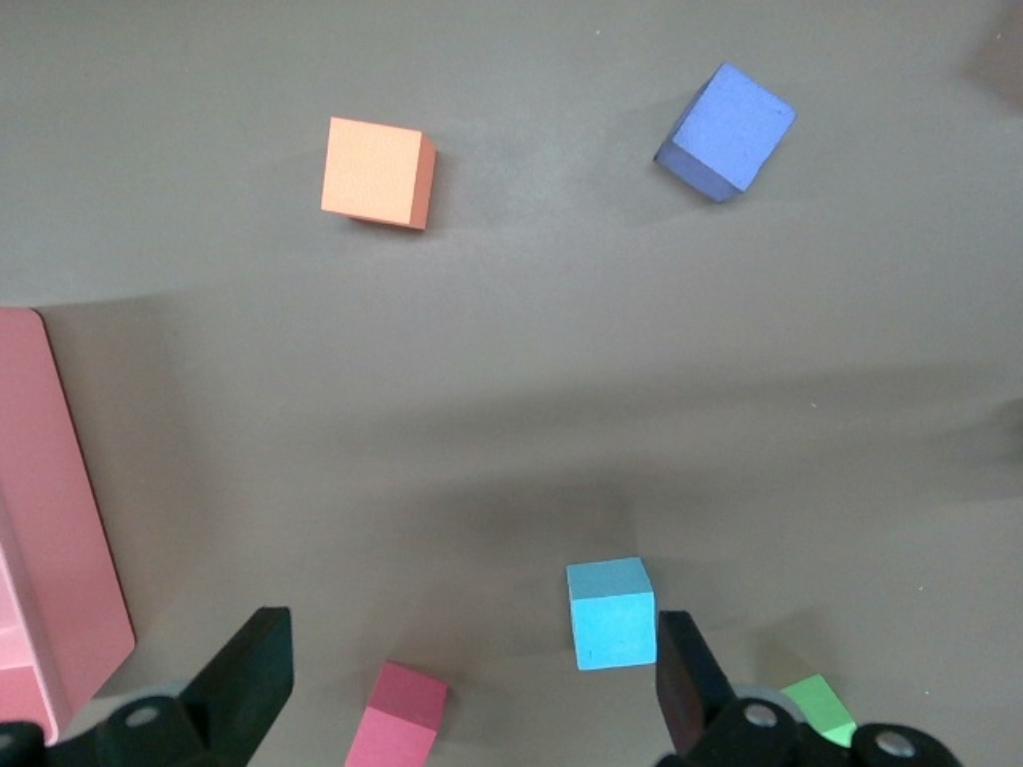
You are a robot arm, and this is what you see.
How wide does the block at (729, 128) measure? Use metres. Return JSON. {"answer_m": 0.062}
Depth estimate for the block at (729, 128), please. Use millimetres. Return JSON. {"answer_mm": 398}
